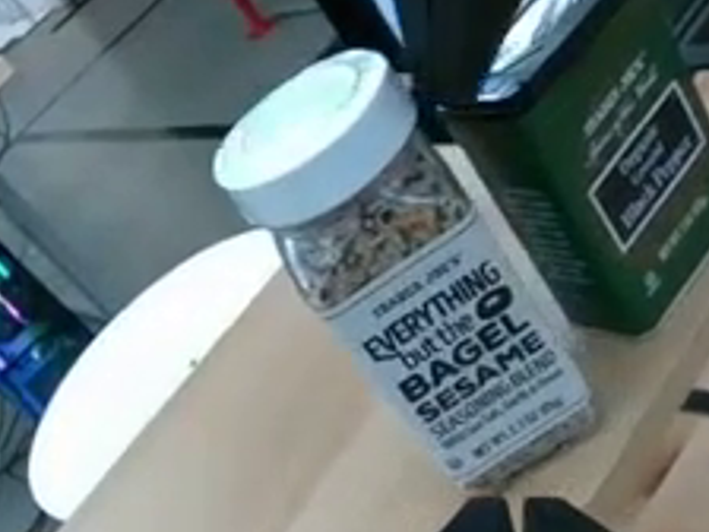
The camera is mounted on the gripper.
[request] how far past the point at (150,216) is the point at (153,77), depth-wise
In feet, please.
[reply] Close to 3.6 feet.
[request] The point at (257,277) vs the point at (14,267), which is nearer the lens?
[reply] The point at (257,277) sits closer.
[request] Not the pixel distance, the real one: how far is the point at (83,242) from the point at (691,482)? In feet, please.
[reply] roughly 10.5 feet
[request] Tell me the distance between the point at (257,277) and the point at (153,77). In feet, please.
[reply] I'd say 11.3 feet.
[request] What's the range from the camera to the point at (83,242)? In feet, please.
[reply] Approximately 11.3 feet.
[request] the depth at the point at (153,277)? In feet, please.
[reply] Looks like 9.8 feet.
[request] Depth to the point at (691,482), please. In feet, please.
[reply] Around 1.3 feet.
